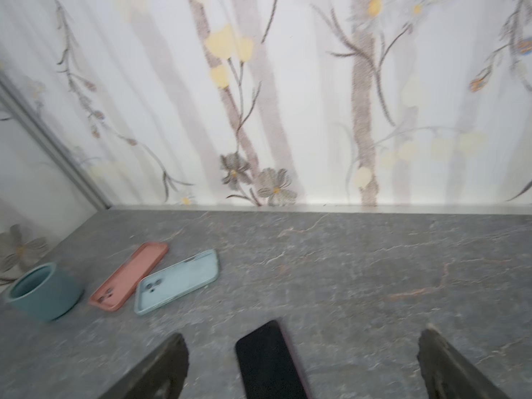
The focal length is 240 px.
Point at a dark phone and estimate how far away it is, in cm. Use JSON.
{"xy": [271, 373], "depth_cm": 31.2}
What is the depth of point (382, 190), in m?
0.523
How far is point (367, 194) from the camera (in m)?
0.537
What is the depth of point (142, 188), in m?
0.712
